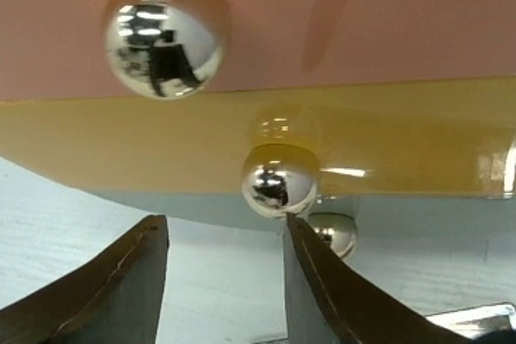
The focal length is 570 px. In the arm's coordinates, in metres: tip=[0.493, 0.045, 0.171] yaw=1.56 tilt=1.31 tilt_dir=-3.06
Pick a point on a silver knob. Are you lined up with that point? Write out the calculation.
Silver knob: pixel (167, 21)
Where the gripper would land if it went straight down: (334, 315)
Offset right in the picture ≈ 0.015 m, after correcting for the viewing angle (in raw pixels, the point is left of the landing spot)
Offset up in the picture ≈ 0.016 m
Picture right, in the arm's axes = (cos(yaw), sin(yaw)) = (cos(1.56), sin(1.56)) = (0.011, 1.000)
Picture up, in the arm's axes = (-sin(yaw), cos(yaw)) = (-1.000, 0.011)
Move = offset right × picture right + offset up × picture up = 0.015 × (0.011, 1.000) + 0.016 × (-1.000, 0.011) = (-0.016, 0.015) m
Target = tip + move = (0.493, 0.045) + (-0.016, 0.015) = (0.477, 0.060) m
Length of the move = √((-0.016)² + 0.015²) = 0.022 m
Lined up (within 0.02 m)? 0.022 ≥ 0.02, so no
